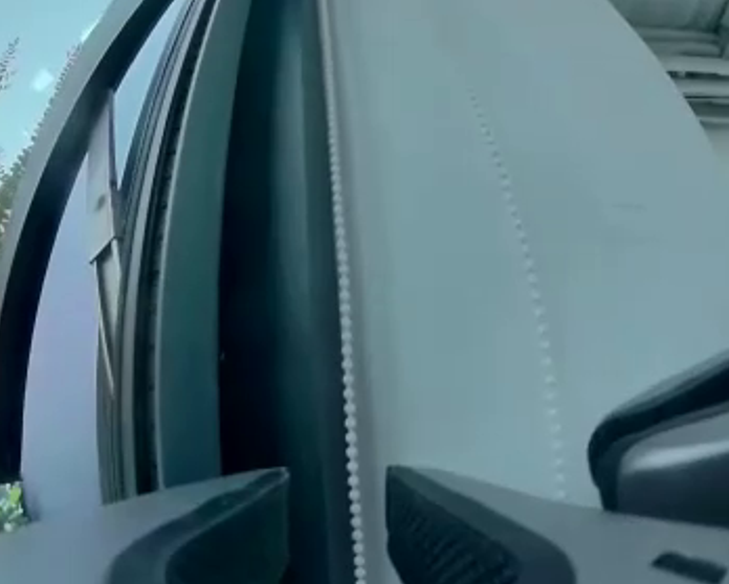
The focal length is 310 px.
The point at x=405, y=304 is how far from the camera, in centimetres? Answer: 15.9 cm
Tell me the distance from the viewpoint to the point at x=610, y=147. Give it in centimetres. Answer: 14.3 cm
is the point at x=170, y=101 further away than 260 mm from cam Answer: No
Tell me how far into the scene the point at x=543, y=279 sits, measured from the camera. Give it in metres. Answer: 0.142 m
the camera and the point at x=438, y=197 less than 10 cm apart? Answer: No
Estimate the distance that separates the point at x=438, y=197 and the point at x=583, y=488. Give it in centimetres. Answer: 15.9 cm
